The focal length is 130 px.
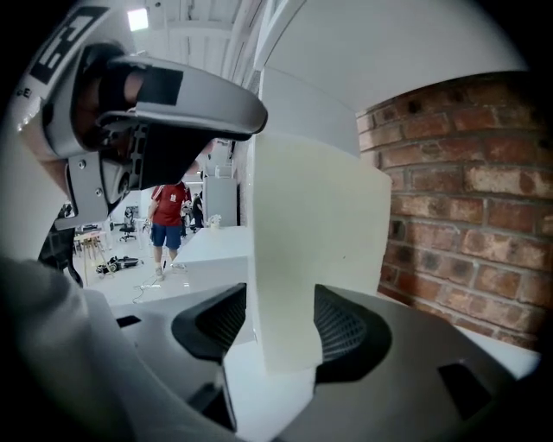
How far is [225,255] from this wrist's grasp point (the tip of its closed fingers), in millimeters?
717

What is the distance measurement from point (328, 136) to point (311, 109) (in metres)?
0.059

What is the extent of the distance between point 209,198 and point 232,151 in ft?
6.195

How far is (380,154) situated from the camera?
0.261 meters

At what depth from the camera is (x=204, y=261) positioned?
0.649 meters

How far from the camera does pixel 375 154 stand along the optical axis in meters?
0.274

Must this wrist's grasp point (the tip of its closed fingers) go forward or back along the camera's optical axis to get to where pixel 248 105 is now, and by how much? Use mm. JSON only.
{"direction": "back", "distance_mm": 48}

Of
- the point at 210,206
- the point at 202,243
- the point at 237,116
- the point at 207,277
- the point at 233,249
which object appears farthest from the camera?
the point at 210,206

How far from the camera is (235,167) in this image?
262.6 cm

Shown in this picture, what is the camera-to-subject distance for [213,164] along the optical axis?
7.850 ft

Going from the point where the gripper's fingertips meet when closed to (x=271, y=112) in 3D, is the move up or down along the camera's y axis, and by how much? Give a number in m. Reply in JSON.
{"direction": "up", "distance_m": 0.216}

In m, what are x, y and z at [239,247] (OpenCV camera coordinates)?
(-0.271, 0.174, 0.896)

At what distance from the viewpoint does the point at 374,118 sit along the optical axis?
24.9 cm

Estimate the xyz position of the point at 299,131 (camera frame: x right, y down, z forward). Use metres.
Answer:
(0.034, -0.145, 0.182)

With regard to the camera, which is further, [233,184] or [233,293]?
[233,184]

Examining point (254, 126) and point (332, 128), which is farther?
point (332, 128)

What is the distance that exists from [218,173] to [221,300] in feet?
7.786

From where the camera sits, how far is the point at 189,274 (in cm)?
62.1

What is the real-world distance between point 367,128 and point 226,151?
3.678m

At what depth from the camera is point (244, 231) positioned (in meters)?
1.444

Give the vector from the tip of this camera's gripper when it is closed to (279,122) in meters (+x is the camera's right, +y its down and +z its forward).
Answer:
(0.009, -0.203, 0.060)

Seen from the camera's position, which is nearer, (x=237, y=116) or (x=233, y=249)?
(x=237, y=116)

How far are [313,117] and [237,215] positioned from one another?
86.80 inches

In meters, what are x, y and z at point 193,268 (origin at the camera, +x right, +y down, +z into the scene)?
(-0.469, 0.255, 0.627)

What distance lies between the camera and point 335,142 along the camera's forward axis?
8.53 inches

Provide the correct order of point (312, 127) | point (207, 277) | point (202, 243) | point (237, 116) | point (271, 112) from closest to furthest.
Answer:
1. point (237, 116)
2. point (271, 112)
3. point (312, 127)
4. point (207, 277)
5. point (202, 243)

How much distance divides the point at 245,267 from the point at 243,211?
1.326 metres
